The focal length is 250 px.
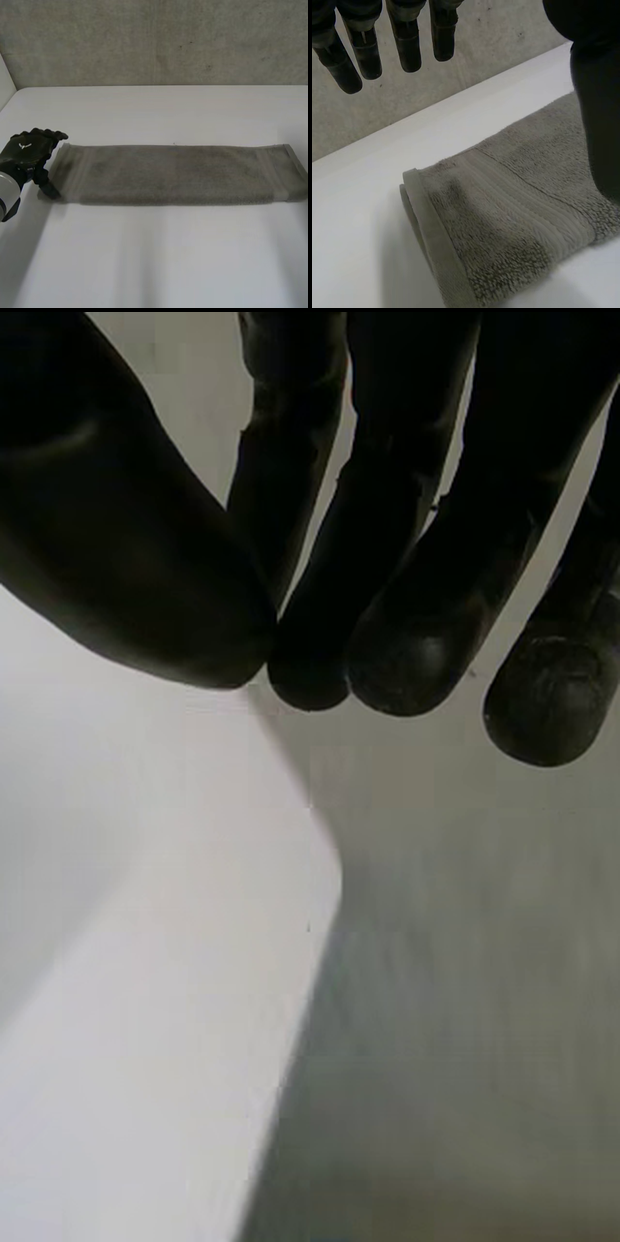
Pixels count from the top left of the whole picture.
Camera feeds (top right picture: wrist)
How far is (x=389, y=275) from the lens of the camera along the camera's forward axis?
7.95 inches

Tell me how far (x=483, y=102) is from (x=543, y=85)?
0.395 ft

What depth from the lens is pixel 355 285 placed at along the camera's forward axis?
205 mm

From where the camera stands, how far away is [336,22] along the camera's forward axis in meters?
0.542

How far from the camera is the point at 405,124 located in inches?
23.61

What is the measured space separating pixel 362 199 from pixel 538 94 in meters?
0.343

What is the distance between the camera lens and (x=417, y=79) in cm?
65.2

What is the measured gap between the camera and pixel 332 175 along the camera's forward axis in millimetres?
462

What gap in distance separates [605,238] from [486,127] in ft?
0.868

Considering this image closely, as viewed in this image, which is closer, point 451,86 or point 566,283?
point 566,283

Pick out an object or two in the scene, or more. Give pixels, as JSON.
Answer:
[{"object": "towel", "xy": [515, 218]}]

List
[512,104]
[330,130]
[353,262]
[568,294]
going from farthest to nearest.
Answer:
[330,130]
[512,104]
[353,262]
[568,294]

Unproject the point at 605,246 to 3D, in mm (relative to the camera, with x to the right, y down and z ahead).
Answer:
(89, 60, 165)

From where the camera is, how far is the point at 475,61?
0.701 metres

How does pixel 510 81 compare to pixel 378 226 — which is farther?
pixel 510 81

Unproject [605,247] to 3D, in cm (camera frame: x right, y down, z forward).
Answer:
(8.9, 6.0, 16.4)

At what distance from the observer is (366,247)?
244mm

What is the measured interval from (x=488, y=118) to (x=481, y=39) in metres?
0.354
